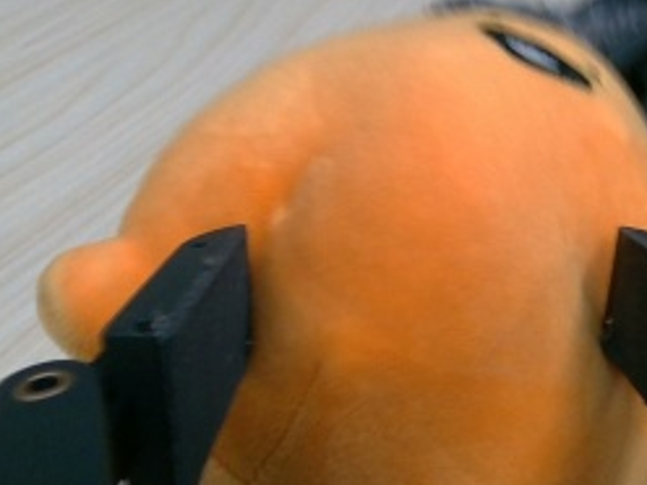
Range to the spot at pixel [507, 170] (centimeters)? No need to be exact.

9 centimeters

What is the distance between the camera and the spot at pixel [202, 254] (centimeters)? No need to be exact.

9 centimeters

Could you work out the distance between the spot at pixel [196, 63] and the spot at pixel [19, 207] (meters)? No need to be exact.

0.11 meters

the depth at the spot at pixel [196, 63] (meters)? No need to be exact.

0.29 meters

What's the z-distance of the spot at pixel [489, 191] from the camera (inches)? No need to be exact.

3 inches

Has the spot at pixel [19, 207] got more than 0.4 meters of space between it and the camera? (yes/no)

No

